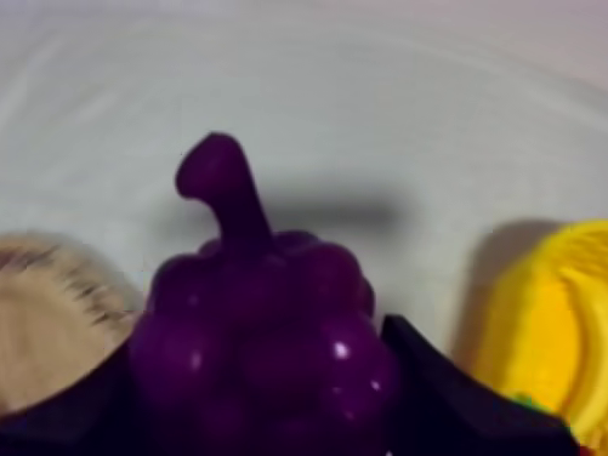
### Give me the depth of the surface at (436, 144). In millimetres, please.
around 369 mm

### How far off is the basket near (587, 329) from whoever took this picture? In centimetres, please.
around 32.8 cm

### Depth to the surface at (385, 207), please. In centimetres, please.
around 35.7 cm

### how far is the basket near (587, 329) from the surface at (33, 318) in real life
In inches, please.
around 17.6 in

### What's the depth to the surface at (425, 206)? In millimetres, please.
around 358 mm

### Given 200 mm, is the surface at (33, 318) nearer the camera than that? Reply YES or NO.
NO

